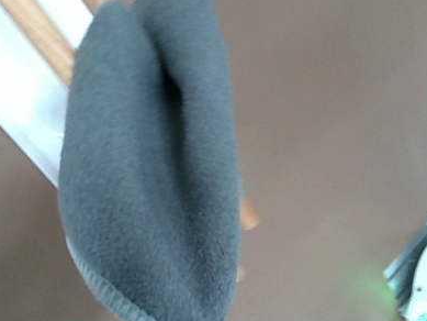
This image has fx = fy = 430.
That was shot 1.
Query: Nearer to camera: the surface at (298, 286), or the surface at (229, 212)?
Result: surface at (229, 212)
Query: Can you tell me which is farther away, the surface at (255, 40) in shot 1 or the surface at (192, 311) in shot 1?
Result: surface at (255, 40) in shot 1
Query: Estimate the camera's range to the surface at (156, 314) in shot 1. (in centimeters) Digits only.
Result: 12.2
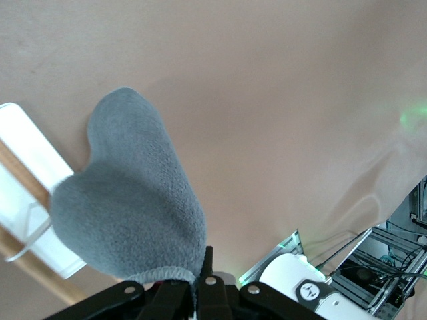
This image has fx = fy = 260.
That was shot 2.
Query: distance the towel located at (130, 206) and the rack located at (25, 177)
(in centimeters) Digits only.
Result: 16.4
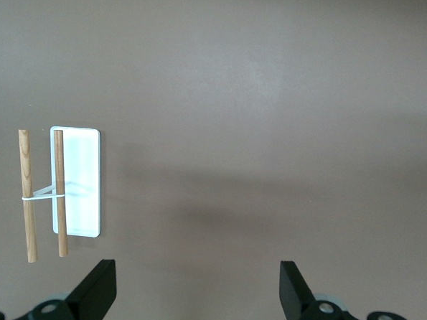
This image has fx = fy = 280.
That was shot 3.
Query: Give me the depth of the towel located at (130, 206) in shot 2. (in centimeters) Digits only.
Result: 15.8
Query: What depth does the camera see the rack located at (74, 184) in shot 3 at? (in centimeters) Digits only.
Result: 61.0
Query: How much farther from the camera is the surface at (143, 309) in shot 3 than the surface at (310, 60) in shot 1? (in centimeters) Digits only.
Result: 20.2
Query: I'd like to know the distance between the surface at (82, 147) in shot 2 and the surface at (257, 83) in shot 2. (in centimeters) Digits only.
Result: 32.7
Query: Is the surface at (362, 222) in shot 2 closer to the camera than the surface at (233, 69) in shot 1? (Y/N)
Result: N.
